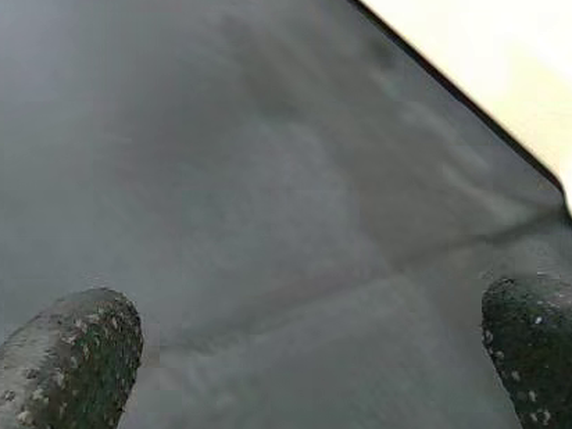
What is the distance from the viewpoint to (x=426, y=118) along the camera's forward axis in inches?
11.64

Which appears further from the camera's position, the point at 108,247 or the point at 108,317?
the point at 108,247

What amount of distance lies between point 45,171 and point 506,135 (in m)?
0.23

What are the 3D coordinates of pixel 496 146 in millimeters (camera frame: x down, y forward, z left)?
(-34, 293, -107)

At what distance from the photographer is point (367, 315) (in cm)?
19.3

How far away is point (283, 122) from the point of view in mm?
262

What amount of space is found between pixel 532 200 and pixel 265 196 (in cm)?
13.3

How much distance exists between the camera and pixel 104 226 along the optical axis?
188 millimetres

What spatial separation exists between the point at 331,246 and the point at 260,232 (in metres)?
0.03

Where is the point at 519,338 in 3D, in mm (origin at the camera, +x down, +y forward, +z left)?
(19, 88, -37)

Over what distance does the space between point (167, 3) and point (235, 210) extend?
0.520 feet

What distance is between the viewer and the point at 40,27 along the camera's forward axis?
0.861 ft

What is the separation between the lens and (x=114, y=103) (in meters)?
0.24

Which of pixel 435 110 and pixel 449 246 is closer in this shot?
pixel 449 246

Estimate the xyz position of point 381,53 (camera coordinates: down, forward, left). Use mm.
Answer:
(-92, 335, -55)

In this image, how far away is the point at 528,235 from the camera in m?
0.25

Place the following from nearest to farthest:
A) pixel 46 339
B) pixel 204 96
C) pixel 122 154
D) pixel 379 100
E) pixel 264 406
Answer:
pixel 46 339 < pixel 264 406 < pixel 122 154 < pixel 204 96 < pixel 379 100

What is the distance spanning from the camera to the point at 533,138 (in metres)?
0.28

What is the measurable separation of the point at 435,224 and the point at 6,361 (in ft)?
0.65

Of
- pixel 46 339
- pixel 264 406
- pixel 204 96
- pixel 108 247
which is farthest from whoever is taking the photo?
pixel 204 96

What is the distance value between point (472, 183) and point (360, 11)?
15.8 centimetres

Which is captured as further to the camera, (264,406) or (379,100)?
(379,100)

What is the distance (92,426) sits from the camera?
74mm
